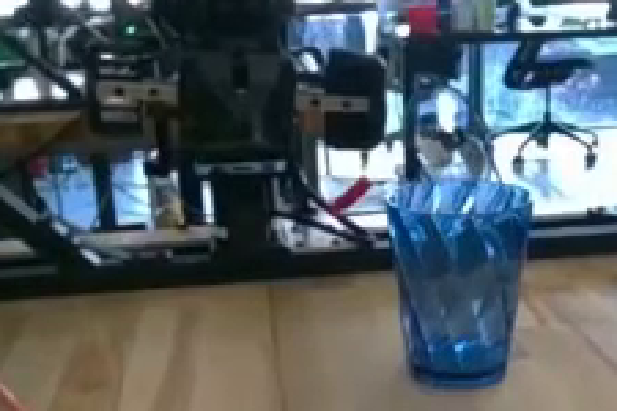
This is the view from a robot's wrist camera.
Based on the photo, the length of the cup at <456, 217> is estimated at 132 millimetres.
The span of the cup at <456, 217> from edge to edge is 71 millimetres.
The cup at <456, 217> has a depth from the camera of 512 millimetres.
